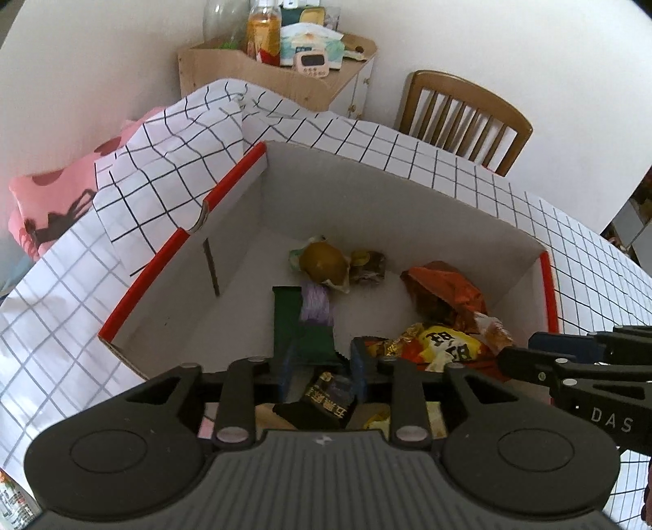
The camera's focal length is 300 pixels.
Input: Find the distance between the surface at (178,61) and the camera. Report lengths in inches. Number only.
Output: 18.9
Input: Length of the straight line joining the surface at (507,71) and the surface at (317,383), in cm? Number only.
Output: 112.7
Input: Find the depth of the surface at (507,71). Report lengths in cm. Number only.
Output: 73.2
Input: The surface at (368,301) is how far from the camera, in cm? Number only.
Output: 29.0
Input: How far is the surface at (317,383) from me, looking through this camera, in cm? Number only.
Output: 20.9
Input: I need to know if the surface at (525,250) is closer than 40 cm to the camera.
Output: Yes.
